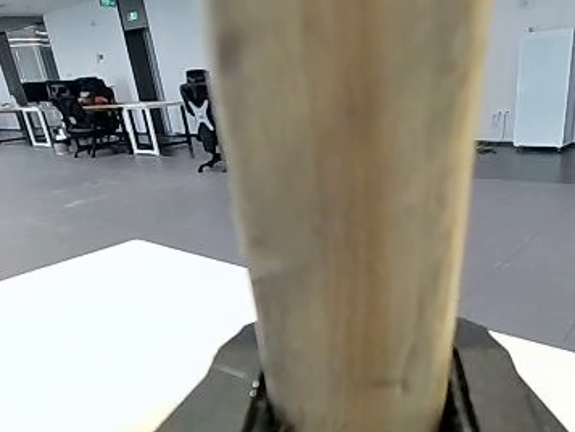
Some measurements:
Distance of pixel (x=368, y=31) from the lens?
[A] 4.1 inches [B] 8.6 inches [C] 1.9 inches [D] 18.0 inches
C
Distance of pixel (x=285, y=147) from the lens?
[A] 2.1 inches [B] 19.9 inches [C] 9.4 inches [D] 4.4 inches
A
Distance of pixel (x=403, y=366) from the lens?
[A] 1.1 inches [B] 2.2 inches [C] 0.5 inches [D] 0.3 inches
B
Distance of pixel (x=84, y=260) from the lens?
[A] 84.5 inches [B] 30.9 inches [C] 51.1 inches
B
Distance of pixel (x=76, y=344) from the lens?
[A] 21.0 inches [B] 13.6 inches [C] 8.9 inches
A
Distance of pixel (x=574, y=363) from the lens?
[A] 14.3 inches [B] 30.0 inches
A
